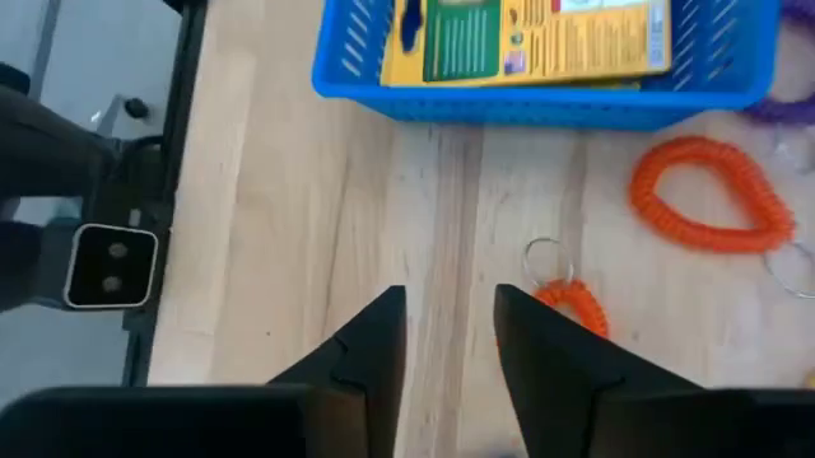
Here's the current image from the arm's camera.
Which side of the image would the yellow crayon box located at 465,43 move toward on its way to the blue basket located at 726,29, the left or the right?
Right
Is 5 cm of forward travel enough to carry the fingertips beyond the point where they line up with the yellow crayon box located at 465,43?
No
